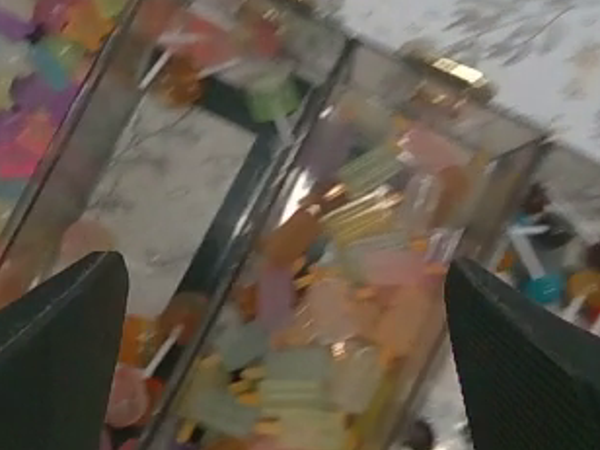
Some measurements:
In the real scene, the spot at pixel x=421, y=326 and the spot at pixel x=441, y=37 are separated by 5.0 in, point to point.
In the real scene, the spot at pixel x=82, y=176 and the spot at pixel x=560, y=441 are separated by 11.2 in, point to point.
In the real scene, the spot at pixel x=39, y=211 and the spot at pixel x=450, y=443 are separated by 8.1 in, point to point.
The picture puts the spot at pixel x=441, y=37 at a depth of 13.4 in.
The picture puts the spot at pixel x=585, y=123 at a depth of 13.3 in.
